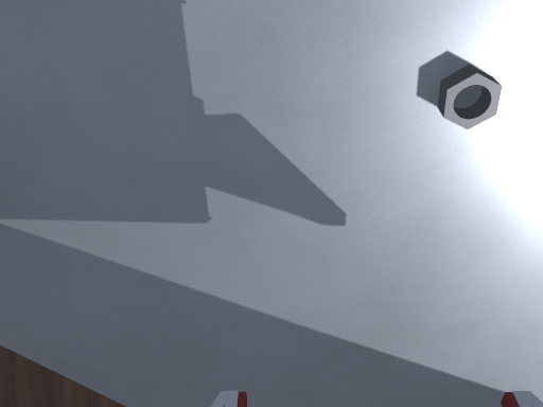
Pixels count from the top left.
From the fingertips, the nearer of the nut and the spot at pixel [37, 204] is the nut.
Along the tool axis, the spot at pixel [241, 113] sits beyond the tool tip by 2.0 in.
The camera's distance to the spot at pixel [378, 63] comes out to 4.6 in.
